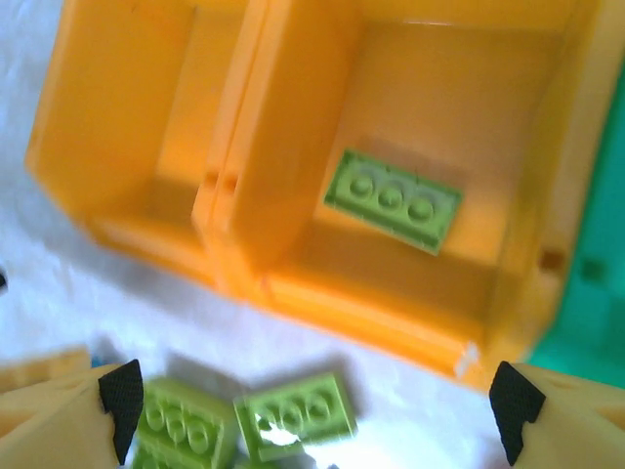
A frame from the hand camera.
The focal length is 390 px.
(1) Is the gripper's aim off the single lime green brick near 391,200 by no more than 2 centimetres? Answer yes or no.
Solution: No.
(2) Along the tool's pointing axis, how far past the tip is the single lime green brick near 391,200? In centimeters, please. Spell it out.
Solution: Eleven centimetres.
